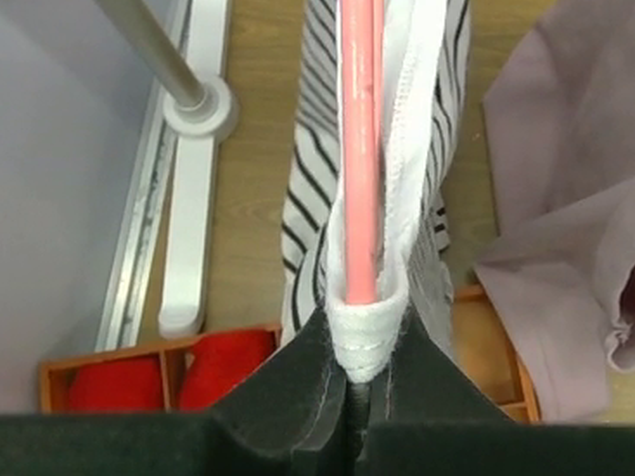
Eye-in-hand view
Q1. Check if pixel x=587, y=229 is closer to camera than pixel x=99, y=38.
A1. Yes

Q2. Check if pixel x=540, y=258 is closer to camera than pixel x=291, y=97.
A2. Yes

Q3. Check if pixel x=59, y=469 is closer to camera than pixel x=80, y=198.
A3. Yes

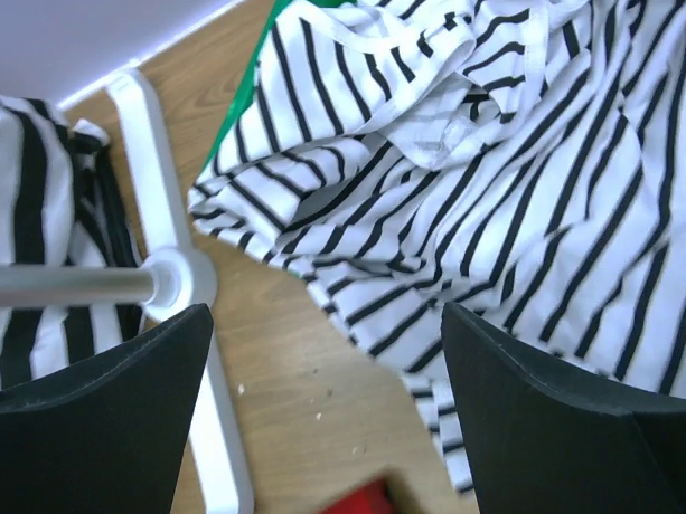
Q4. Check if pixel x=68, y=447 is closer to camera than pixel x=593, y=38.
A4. Yes

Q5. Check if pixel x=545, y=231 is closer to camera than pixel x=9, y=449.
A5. No

